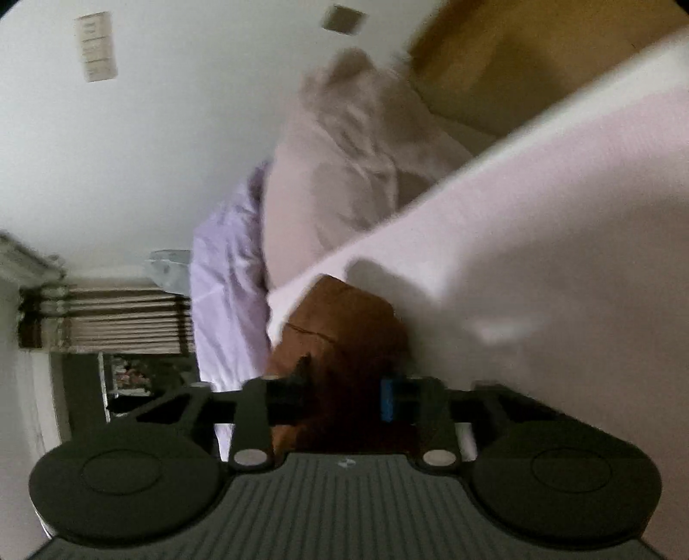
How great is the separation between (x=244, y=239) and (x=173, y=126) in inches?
28.85

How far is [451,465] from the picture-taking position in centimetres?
5.4

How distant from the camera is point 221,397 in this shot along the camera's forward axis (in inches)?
3.46

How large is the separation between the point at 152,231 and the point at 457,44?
1.804 m

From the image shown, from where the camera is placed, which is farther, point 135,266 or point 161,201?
point 135,266

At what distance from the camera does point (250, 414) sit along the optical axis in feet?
0.247

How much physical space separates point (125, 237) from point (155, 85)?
50.61 inches

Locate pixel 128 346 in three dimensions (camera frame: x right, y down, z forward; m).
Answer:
(-1.677, 0.434, 2.061)

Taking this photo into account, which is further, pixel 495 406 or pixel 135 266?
pixel 135 266

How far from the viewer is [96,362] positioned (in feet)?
7.615

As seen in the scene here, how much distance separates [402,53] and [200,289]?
0.841m

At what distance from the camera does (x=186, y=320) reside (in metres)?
2.279

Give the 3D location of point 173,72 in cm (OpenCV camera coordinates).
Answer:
(-48.4, -61.1, 65.6)

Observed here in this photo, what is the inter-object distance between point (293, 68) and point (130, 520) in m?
0.997

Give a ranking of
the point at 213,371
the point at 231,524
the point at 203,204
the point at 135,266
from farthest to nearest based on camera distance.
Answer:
the point at 135,266
the point at 203,204
the point at 213,371
the point at 231,524

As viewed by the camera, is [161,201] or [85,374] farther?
[85,374]

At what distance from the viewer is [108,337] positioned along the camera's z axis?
1.999m

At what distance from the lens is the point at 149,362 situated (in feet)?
8.709

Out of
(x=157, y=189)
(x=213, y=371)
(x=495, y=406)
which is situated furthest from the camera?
(x=157, y=189)

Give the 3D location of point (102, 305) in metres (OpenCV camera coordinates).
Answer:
(-1.939, 0.125, 2.031)

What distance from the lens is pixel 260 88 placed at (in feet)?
2.698

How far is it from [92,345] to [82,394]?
0.682 m

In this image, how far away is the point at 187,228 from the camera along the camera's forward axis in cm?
174.1
